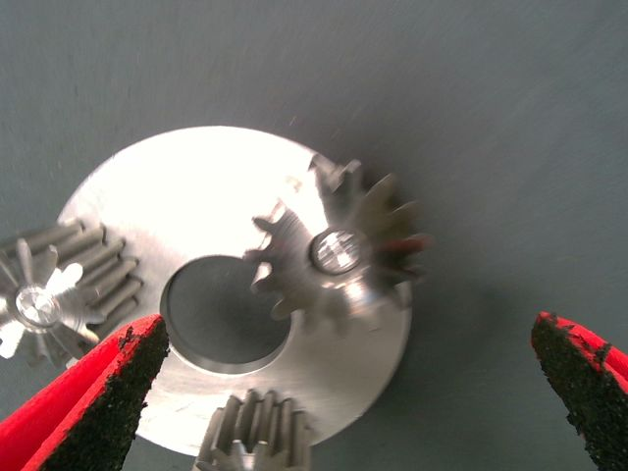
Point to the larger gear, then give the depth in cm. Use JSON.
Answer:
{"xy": [339, 250], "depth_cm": 10.2}

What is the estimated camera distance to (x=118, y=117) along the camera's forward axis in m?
0.123

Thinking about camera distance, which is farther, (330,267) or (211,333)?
(211,333)

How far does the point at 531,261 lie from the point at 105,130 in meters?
0.160

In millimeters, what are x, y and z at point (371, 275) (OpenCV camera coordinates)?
(14, 12, 103)

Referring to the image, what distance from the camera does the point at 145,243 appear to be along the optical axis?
5.05 inches

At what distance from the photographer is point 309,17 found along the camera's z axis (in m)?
0.116

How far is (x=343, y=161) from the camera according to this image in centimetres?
12.9

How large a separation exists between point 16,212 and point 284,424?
12.5cm

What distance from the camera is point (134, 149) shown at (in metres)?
0.120

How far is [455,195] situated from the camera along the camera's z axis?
0.134 meters

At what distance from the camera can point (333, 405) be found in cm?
15.5

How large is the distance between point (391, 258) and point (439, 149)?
49mm

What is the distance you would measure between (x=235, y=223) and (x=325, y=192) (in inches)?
1.65

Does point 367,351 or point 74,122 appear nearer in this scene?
point 74,122

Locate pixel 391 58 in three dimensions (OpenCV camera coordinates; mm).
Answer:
(23, -55, 120)

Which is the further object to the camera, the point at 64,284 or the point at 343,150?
the point at 343,150

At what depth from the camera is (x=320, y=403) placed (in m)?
0.154
